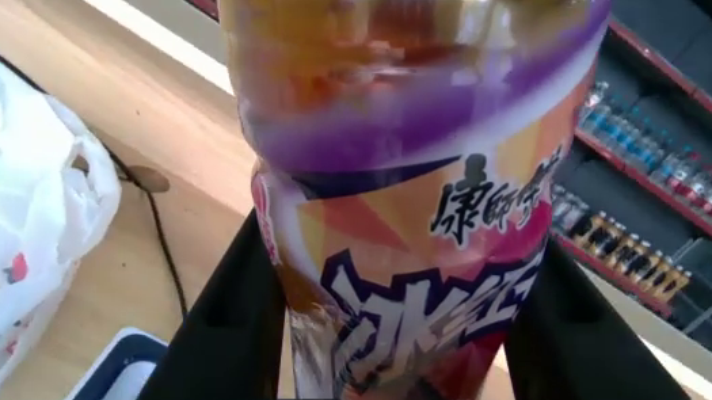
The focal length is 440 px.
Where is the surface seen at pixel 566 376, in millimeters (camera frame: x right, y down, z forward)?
(33, 28, 70)

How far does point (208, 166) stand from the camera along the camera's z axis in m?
0.544

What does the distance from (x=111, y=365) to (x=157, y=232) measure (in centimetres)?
23.4

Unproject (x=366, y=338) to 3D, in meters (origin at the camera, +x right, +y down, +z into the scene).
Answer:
(0.002, 0.026, 0.083)

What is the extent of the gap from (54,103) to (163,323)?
0.206 metres

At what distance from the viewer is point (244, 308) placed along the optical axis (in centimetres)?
8.2

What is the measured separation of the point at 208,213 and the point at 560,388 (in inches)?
19.73

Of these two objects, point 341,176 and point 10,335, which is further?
point 10,335

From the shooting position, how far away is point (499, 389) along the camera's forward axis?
575mm

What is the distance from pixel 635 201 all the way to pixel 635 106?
45.8 centimetres

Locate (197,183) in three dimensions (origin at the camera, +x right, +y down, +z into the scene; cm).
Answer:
(-19.9, -2.0, 55.2)

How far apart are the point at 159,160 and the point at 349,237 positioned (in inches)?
20.94

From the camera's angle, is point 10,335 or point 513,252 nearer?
point 513,252

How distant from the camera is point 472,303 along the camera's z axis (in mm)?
79

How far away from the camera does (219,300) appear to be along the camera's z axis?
0.084 metres

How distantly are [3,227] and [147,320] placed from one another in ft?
0.411

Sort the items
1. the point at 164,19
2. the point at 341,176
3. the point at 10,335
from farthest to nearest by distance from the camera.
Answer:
the point at 164,19 → the point at 10,335 → the point at 341,176

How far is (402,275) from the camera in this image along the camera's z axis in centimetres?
7.4

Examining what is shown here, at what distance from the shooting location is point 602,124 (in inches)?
74.59

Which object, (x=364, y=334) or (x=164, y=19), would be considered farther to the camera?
(x=164, y=19)

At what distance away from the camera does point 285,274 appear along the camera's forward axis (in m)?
0.086

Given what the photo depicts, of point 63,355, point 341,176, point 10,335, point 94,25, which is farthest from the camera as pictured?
point 94,25

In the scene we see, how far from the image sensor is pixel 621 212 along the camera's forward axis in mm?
2125
